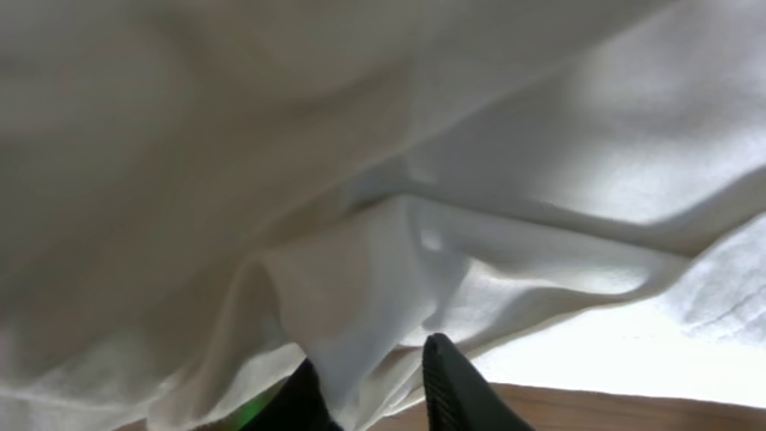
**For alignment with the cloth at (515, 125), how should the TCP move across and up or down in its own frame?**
right 3.3 cm, then up 5.0 cm

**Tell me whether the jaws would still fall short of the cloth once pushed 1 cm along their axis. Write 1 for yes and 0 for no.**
1

